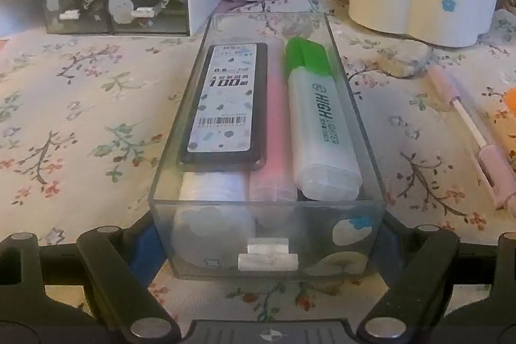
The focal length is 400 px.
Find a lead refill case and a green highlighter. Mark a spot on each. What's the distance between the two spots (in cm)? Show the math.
Lead refill case: at (225, 101), depth: about 15.5 cm
Green highlighter: at (320, 121), depth: about 14.0 cm
Gap in the image plane: about 3.6 cm
Depth gap = 15.5 - 14.0 = 1.5 cm
Distance = sqrt(gap in the image plane^2 + depth gap^2) = sqrt(3.6^2 + 1.5^2) = 3.9 cm
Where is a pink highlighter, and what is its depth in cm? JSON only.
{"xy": [272, 121], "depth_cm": 15.3}
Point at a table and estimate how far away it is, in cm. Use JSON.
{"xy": [33, 132], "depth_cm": 20.3}
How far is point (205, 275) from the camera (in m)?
0.13
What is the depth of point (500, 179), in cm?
16.4
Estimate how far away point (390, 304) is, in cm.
6.5
